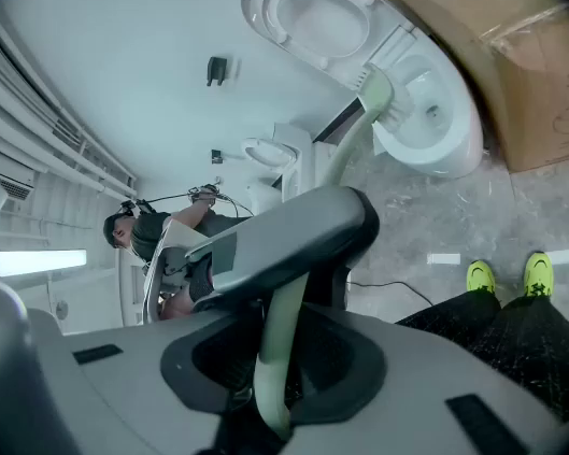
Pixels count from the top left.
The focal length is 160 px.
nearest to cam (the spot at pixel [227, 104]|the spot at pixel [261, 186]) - The spot at pixel [227, 104]
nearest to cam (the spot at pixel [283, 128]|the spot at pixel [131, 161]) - The spot at pixel [283, 128]
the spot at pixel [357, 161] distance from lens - 4.0 feet
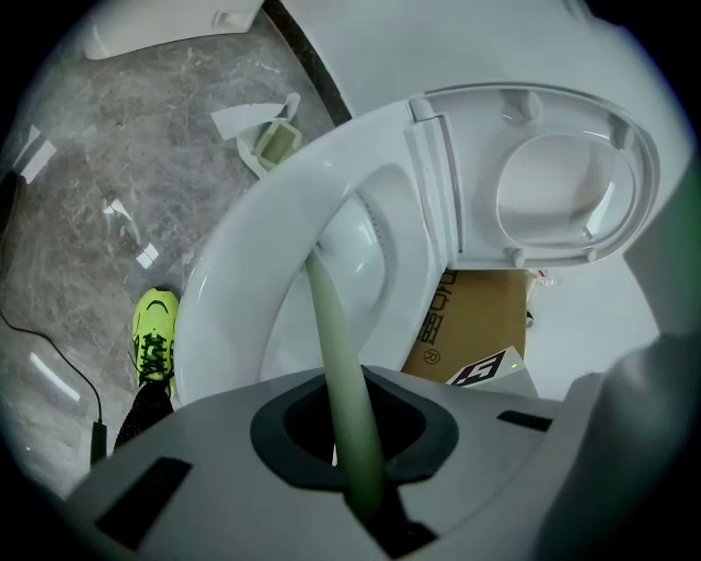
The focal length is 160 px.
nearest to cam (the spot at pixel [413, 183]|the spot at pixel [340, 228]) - The spot at pixel [413, 183]
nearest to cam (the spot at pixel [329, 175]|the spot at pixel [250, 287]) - The spot at pixel [250, 287]
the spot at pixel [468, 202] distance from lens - 0.9 feet
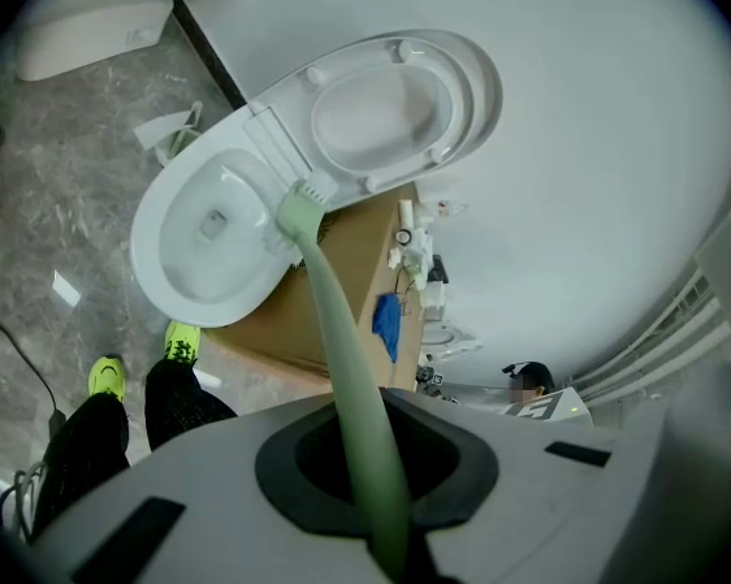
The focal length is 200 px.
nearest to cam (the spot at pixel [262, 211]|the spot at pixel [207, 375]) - The spot at pixel [262, 211]
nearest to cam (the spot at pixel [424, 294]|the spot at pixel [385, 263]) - The spot at pixel [385, 263]
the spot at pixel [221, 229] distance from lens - 1.9 feet
